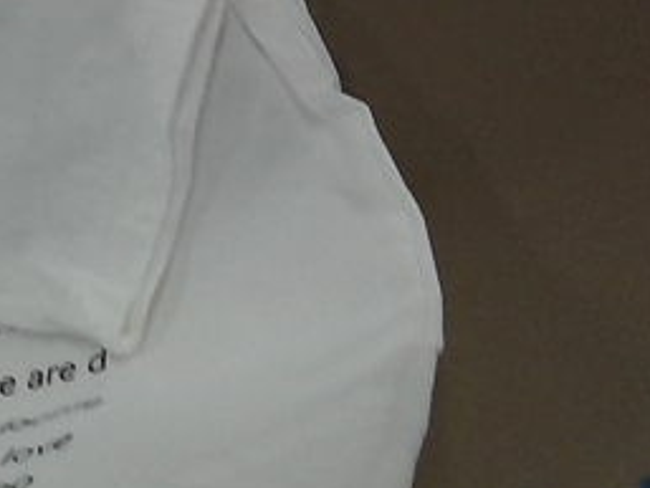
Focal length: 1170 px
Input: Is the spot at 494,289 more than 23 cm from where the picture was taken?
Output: yes
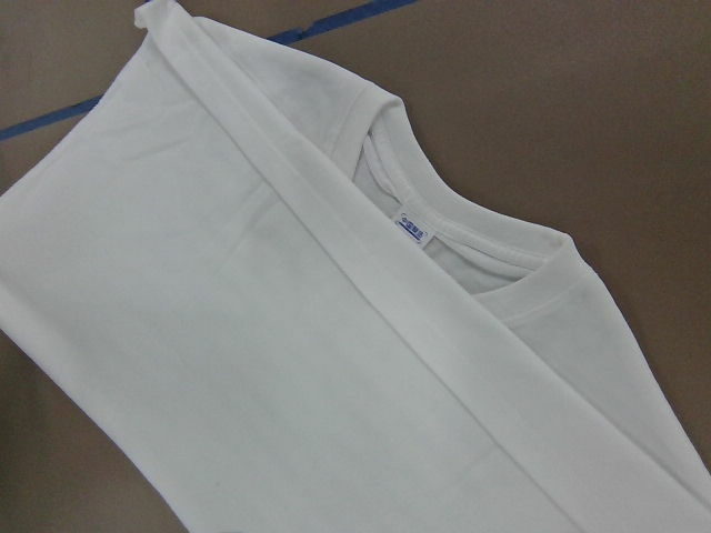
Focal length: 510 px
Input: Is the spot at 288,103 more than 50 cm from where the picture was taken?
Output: no
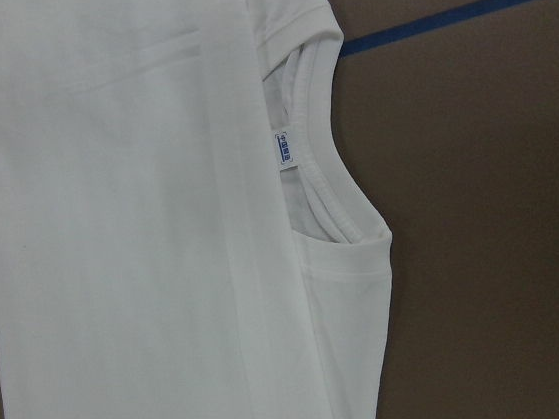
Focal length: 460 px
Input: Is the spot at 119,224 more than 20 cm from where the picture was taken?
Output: yes
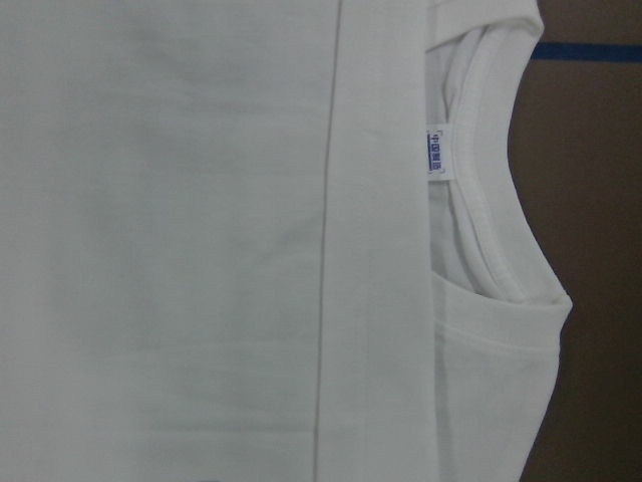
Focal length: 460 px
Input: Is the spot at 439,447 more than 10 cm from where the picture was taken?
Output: yes
